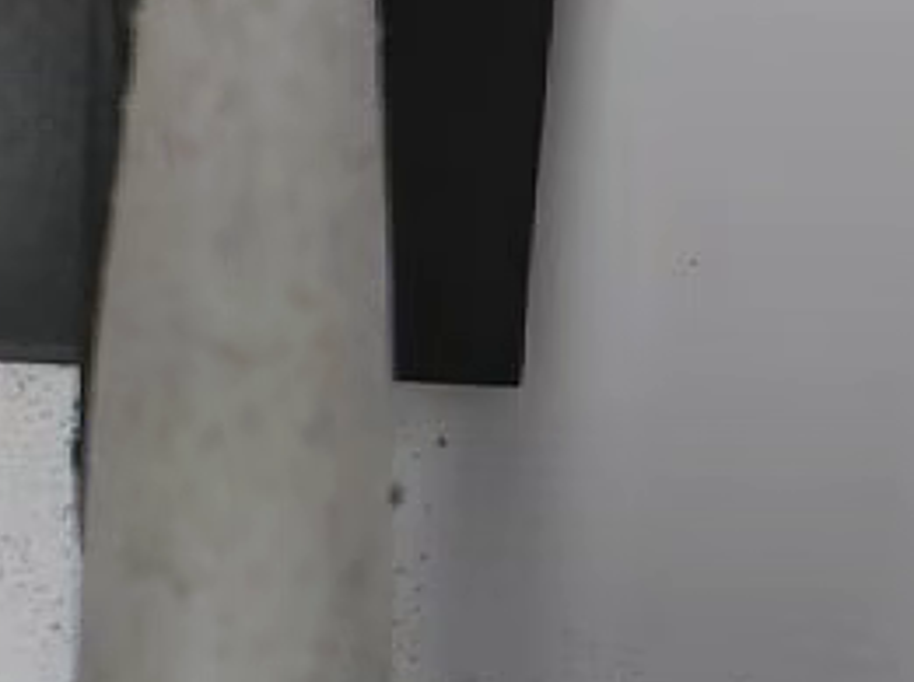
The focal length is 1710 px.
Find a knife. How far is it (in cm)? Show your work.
Position in the image: (225, 599)
Endpoints: (84, 554), (385, 567)
Size in pixels = √((385 - 84)² + (567 - 554)²) = 301 px
Physical size ≈ 1.6 cm
Distance = focal length × physical size / size in pixels = 1710 × 1.6 / 301 = 9.1 cm
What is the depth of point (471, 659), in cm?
23.8
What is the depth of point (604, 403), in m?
0.231
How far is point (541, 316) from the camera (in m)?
0.229
